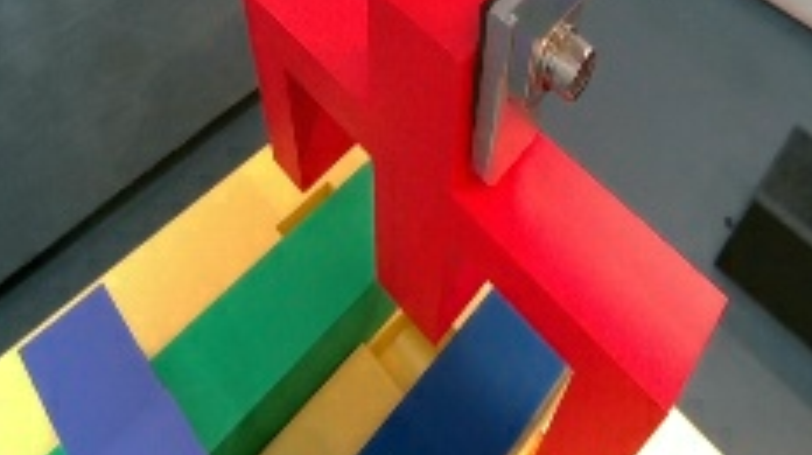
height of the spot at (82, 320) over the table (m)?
0.098 m
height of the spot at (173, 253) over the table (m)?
0.055 m
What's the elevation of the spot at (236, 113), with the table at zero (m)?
0.000 m
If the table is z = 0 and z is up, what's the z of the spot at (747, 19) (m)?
0.000 m
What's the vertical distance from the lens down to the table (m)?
0.269 m
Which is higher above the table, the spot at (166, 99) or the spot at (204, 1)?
the spot at (204, 1)
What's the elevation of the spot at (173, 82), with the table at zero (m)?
0.029 m
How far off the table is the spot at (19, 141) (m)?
0.041 m
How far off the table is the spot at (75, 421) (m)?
0.097 m
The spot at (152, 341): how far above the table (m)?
0.055 m
